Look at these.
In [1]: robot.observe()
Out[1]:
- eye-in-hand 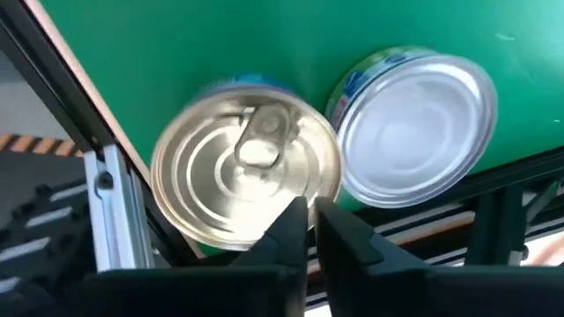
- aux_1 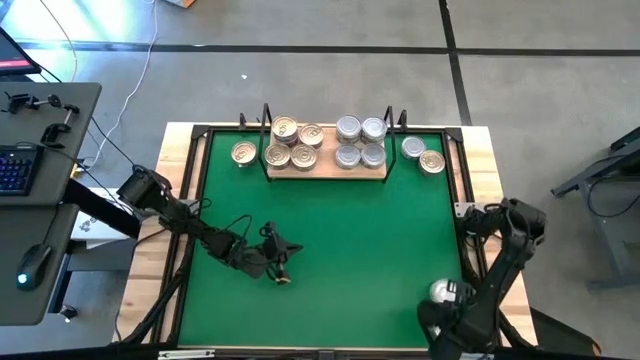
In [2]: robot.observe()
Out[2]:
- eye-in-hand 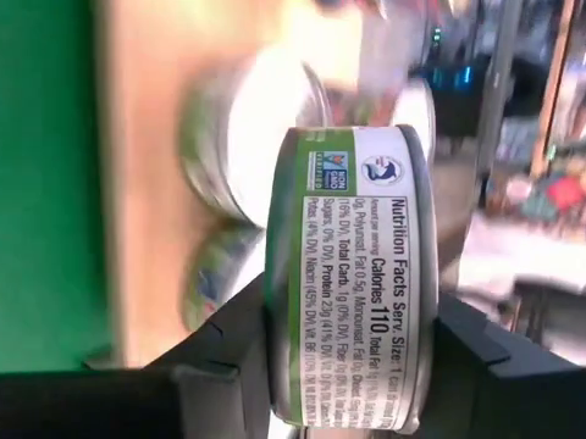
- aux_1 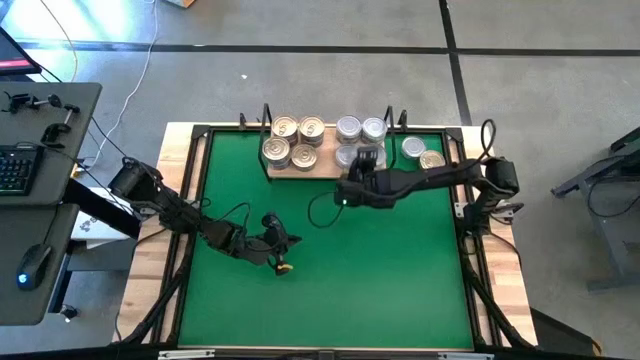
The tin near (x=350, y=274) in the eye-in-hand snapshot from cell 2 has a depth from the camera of 7.7 centimetres.
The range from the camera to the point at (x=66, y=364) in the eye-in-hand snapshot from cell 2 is 21.3 centimetres.
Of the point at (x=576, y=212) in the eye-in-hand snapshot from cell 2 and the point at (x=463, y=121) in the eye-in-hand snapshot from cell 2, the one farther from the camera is the point at (x=576, y=212) in the eye-in-hand snapshot from cell 2.
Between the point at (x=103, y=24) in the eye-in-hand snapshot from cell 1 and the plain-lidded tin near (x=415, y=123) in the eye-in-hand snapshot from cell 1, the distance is 15.8 centimetres.
